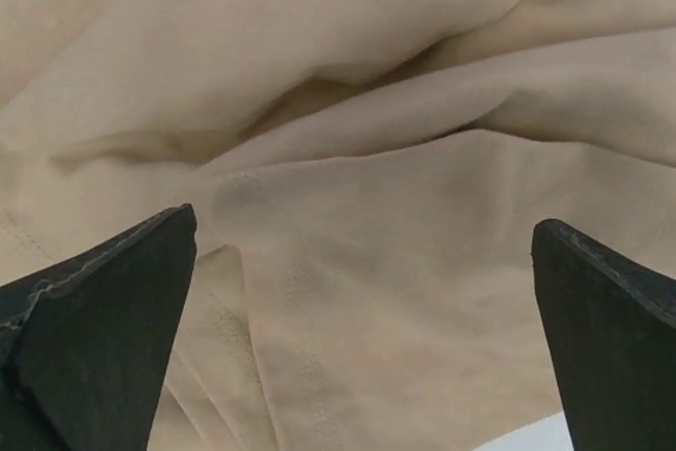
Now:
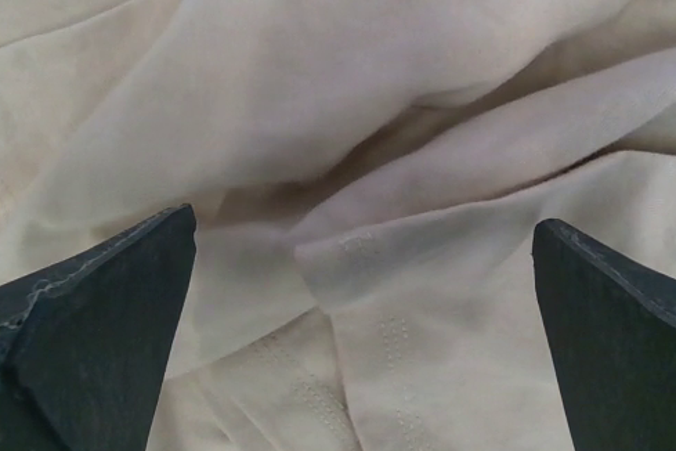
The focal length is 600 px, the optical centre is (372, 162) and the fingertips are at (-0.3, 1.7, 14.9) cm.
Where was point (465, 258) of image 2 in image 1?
[344, 204]
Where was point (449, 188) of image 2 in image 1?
[332, 146]
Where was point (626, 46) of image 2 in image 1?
[506, 42]
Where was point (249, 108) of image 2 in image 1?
[178, 67]
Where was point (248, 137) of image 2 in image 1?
[174, 91]
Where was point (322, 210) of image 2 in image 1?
[229, 156]
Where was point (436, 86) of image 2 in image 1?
[330, 62]
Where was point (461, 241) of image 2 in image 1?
[339, 190]
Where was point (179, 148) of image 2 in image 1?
[118, 96]
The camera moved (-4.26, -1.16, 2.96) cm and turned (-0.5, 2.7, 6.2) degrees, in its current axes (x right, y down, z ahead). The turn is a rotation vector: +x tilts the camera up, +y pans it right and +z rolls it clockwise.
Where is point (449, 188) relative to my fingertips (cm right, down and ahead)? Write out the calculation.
Same point in image 1: (332, 146)
Lens distortion: small
Corrected for the turn = (332, 146) rotated by (0.5, -2.7, -6.2) degrees = (302, 147)
Parallax in x = 302 - 449 = -147 px
Pixels from centre = 302 - 372 = -70 px
Depth = (focal length * move right - pixels from centre * move ahead) / parallax = (600 * (-4.26) - (-70) * 2.96) / (-147) = (-2556 - (-207.2)) / (-147) = -2348.8 / (-147) = 16.0 cm
Right of the camera = (x - centre x) * depth / focal length = (449 - 372) * 16.0 / 600 = 2.1 cm
Down from the camera = (y - centre y) * depth / focal length = (188 - 162) * 16.0 / 600 = 0.7 cm
Offset = (right, down, depth) - fingertips = (2.1, 0.7, 16.0) - (-0.3, 1.7, 14.9) = (2.4, -1.0, 1.1) cm
If I closed now, would that point be between the fingertips? maybe
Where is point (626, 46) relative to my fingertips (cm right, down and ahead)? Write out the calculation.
Same point in image 1: (506, 42)
Lens distortion: small
Corrected for the turn = (506, 42) rotated by (0.5, -2.7, -6.2) degrees = (463, 25)
Parallax in x = 463 - 626 = -163 px
Pixels from centre = 463 - 372 = 91 px
Depth = (focal length * move right - pixels from centre * move ahead) / parallax = (600 * (-4.26) - 91 * 2.96) / (-163) = (-2556 - 269.36) / (-163) = -2825.36 / (-163) = 17.3 cm
Right of the camera = (x - centre x) * depth / focal length = (626 - 372) * 17.3 / 600 = 7.3 cm
Down from the camera = (y - centre y) * depth / focal length = (46 - 162) * 17.3 / 600 = -3.3 cm
Offset = (right, down, depth) - fingertips = (7.3, -3.3, 17.3) - (-0.3, 1.7, 14.9) = (7.6, -5.0, 2.4) cm
If I closed now, would that point be between the fingertips? no
